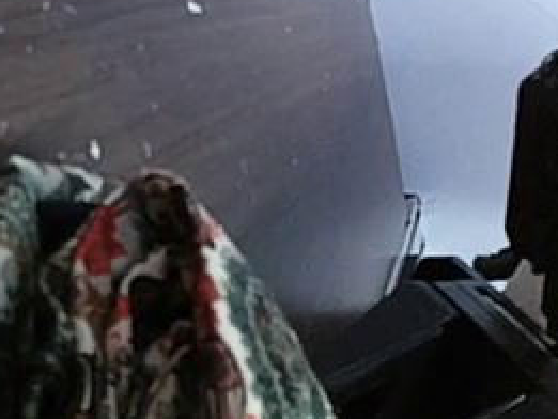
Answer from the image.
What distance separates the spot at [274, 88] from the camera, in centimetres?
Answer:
Roughly 26.7 centimetres.
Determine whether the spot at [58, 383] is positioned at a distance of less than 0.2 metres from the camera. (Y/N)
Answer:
Y.
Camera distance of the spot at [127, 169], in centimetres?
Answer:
Roughly 15.3 centimetres.
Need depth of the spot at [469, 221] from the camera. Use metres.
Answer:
Roughly 0.617 metres.
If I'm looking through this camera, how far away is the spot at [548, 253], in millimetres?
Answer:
Roughly 167 millimetres.
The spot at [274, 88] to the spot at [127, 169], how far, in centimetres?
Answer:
Roughly 12.3 centimetres.
